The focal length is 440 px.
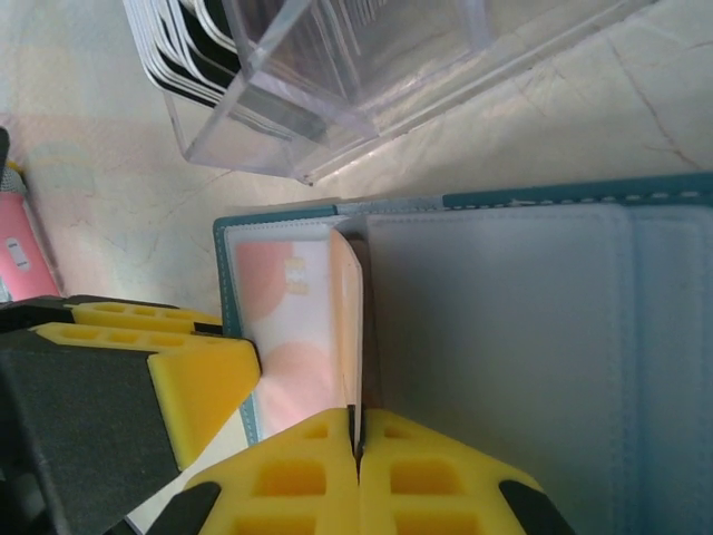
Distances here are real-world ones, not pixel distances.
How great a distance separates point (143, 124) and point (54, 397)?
0.125m

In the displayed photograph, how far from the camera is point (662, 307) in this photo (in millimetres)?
73

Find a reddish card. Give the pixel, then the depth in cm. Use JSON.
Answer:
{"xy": [284, 334], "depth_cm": 14.1}

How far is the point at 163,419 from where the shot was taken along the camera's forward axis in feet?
0.394

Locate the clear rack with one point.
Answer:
(334,100)

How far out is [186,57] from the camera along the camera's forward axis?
61 millimetres

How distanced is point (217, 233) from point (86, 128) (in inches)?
5.40

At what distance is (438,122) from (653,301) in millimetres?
55

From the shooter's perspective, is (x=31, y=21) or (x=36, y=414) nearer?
(x=36, y=414)

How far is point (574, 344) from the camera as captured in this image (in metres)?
0.083

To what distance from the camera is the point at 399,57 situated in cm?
10.0

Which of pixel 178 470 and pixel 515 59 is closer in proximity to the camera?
pixel 515 59

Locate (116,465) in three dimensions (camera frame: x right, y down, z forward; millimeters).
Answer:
(-63, 52, 116)

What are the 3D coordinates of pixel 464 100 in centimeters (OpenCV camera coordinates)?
(2.4, -3.6, 9.2)

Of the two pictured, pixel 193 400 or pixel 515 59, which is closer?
pixel 515 59

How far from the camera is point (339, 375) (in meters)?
0.127

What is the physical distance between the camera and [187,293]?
0.636 feet

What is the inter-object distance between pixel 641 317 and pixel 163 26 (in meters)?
0.089

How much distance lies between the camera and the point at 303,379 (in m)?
0.138
